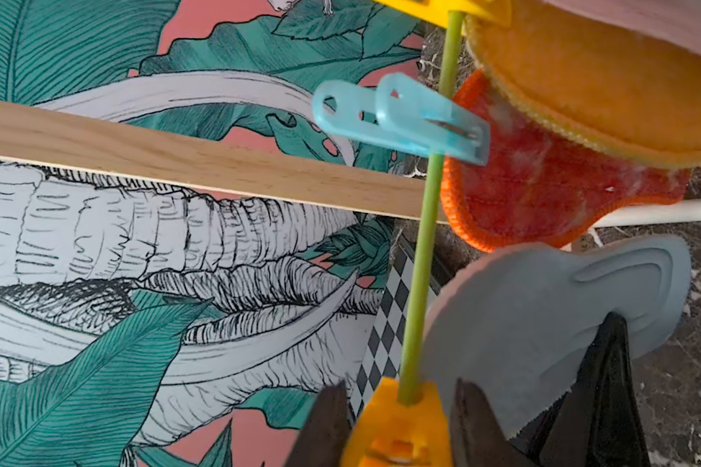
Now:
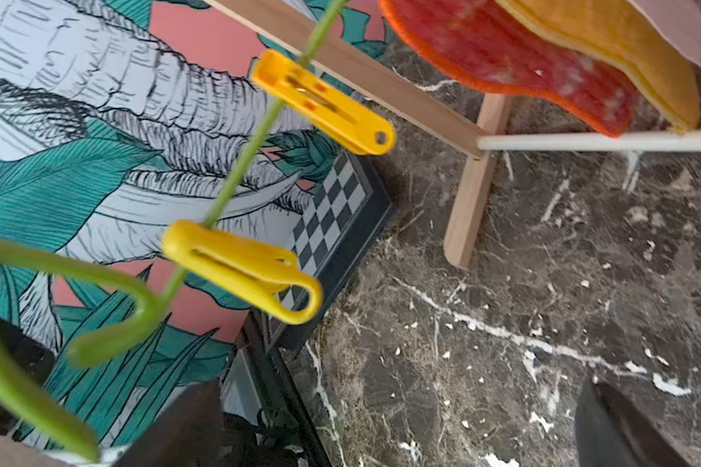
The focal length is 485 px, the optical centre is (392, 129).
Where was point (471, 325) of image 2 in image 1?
hidden
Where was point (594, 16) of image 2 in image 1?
out of view
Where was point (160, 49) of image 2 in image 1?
[185, 196]
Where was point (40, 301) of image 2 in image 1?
out of view
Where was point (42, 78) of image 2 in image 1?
[75, 267]
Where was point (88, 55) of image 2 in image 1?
[116, 228]
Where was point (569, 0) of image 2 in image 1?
[676, 113]
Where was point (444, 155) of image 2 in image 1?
hidden
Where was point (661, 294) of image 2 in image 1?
out of view
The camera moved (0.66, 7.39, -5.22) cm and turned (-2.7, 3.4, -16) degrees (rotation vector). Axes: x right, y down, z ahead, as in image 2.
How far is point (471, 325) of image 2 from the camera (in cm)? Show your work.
In image 1: hidden, so can't triangulate
Depth by eye ≈ 42.1 cm
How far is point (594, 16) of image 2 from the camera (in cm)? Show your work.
In image 1: out of view, so can't triangulate
Depth by eye ≈ 24.9 cm
